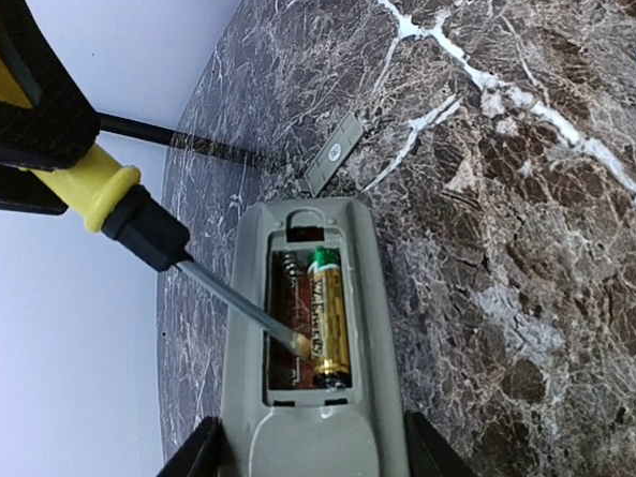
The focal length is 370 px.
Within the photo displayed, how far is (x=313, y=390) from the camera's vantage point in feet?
0.283

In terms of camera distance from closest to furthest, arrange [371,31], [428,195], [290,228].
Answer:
[290,228] < [428,195] < [371,31]

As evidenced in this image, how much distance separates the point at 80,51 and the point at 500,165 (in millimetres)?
792

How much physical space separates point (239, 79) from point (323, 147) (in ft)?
0.806

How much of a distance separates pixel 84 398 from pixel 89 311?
155 millimetres

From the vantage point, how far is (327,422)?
8.0 cm

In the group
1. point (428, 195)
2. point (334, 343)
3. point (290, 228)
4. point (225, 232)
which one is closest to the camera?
point (334, 343)

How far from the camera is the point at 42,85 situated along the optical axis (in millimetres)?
60

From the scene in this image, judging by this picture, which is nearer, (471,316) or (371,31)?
(471,316)

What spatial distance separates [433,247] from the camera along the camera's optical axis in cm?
15.3

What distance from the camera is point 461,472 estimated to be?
2.42 inches

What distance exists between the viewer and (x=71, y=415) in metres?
0.454

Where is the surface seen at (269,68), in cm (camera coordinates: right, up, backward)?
(-4.8, 17.2, -34.2)

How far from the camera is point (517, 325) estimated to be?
115 mm

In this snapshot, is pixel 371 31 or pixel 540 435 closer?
pixel 540 435

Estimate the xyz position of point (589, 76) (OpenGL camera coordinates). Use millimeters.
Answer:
(99, 58, -99)

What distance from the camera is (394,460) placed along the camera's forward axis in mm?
77

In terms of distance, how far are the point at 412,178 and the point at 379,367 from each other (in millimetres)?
102

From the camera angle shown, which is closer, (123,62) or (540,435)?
(540,435)

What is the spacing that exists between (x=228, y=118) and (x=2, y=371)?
21.29 inches

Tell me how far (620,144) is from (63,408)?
69.6 centimetres

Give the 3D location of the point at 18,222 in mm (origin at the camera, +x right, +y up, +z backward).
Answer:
(-565, 30, -535)

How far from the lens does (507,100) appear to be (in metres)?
0.129
